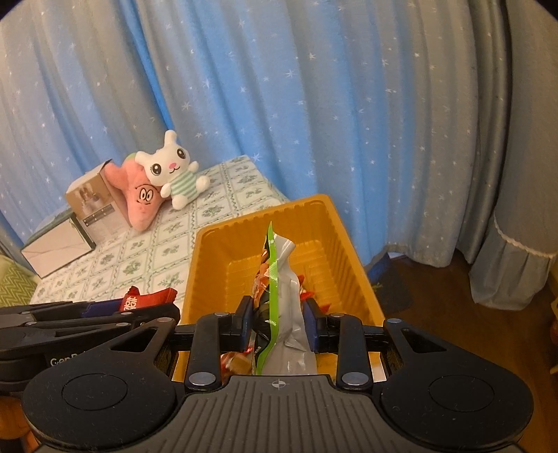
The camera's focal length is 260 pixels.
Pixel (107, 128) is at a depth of 72 cm.
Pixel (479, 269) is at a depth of 94 cm.
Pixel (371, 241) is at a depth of 114 cm.
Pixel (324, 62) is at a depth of 62 cm.
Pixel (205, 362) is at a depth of 6 cm.
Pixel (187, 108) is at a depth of 67 cm.
